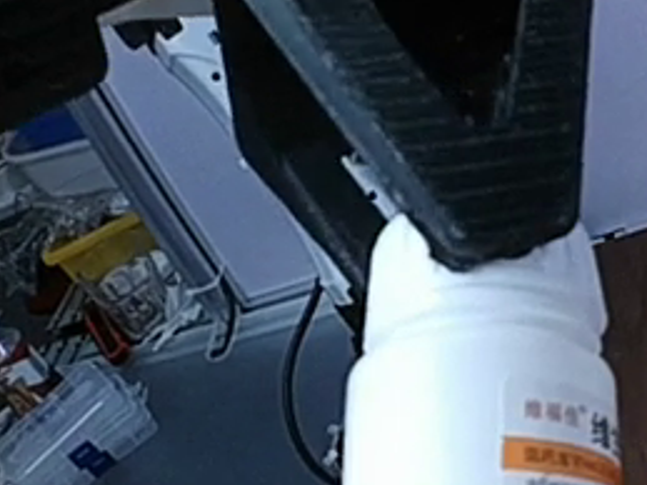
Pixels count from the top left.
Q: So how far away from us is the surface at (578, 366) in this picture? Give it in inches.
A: 3.3 inches.
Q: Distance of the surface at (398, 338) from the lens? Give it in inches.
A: 3.5 inches.
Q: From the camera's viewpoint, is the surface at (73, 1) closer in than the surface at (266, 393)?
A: Yes.
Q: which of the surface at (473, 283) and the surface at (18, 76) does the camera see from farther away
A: The surface at (18, 76).
